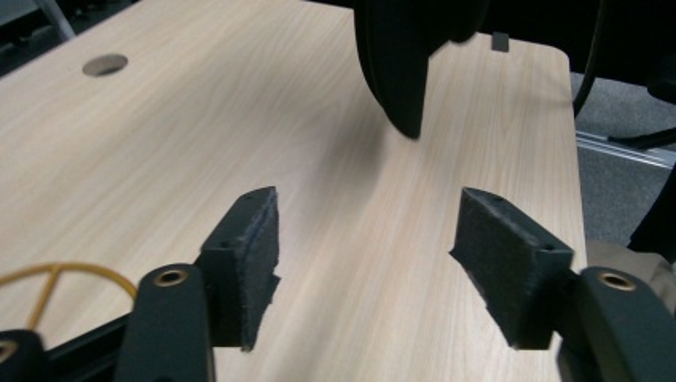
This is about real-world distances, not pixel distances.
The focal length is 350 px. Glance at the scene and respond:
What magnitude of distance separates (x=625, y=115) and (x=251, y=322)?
2.00 meters

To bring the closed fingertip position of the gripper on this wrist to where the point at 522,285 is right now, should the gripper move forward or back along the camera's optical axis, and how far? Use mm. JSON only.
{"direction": "back", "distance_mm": 40}

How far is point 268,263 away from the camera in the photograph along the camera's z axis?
8.9cm

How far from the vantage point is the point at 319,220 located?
0.894 feet

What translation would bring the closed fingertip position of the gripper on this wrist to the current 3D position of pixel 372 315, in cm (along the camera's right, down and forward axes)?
(1.3, 7.4, 11.3)

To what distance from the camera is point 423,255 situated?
25.5cm

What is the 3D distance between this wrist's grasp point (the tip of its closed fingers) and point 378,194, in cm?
17.7

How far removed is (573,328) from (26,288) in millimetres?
306

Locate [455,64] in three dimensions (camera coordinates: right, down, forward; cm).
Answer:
(14.2, -15.5, 41.9)

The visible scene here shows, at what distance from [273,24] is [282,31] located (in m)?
0.02

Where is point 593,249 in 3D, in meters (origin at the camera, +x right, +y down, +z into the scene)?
(0.294, 0.066, 0.394)

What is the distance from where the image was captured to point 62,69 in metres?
0.39

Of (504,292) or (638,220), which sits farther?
(638,220)

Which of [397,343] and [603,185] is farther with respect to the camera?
[603,185]

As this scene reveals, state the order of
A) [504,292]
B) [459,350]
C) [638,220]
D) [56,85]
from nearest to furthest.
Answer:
[504,292]
[459,350]
[56,85]
[638,220]

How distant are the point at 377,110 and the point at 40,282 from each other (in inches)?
12.21

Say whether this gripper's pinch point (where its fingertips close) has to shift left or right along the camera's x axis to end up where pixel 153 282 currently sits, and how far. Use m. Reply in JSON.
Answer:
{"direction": "left", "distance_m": 0.044}

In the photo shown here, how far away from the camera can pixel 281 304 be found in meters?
0.23

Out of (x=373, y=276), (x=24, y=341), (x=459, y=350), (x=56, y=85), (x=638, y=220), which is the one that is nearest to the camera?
(x=24, y=341)

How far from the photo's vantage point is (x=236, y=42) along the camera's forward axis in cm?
43.8

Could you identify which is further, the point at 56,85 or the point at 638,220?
the point at 638,220

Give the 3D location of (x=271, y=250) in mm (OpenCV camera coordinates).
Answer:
(-18, 16, 93)

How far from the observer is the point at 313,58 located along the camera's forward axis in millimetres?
420

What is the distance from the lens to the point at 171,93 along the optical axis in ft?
1.21

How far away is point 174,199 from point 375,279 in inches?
6.80

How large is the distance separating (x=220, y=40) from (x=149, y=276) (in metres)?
0.44

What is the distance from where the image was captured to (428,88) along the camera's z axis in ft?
1.27
